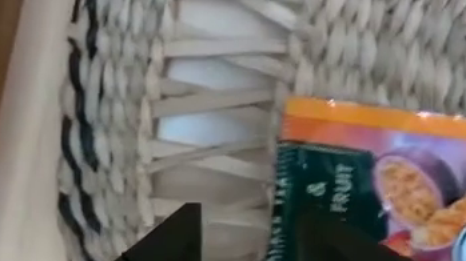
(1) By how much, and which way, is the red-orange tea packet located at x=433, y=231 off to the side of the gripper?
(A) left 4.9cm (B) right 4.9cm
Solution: (B) right 4.9cm
